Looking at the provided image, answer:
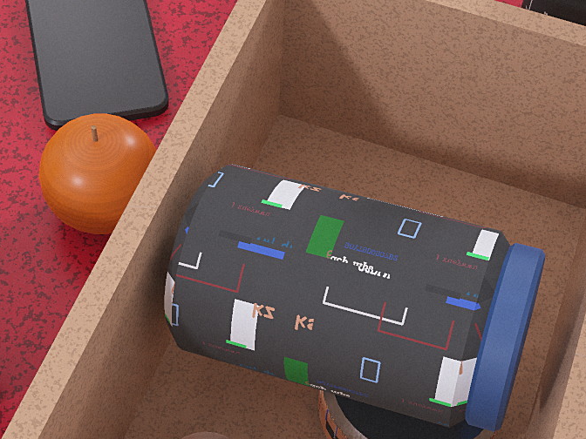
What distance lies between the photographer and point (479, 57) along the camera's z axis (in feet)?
1.917

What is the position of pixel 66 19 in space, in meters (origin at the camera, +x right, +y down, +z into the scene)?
(-0.131, -0.116, 0.700)

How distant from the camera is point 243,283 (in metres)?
0.488

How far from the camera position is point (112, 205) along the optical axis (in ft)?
1.940

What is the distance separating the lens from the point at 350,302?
47.8cm

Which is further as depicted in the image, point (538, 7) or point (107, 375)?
point (538, 7)

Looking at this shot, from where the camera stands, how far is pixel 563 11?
2.007 ft

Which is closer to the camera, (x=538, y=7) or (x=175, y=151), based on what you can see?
(x=175, y=151)

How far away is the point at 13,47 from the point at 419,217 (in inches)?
12.08

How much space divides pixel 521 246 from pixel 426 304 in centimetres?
5.4

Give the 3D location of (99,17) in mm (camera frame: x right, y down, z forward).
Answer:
(-112, -117, 702)

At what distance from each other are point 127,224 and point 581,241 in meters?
0.247

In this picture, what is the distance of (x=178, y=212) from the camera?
0.529 m

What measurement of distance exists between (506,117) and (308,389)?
0.170m

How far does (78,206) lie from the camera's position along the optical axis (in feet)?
1.937

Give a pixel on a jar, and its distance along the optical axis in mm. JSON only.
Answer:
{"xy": [352, 296], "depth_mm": 478}

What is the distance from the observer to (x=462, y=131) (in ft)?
2.073

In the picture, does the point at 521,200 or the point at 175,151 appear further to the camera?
the point at 521,200
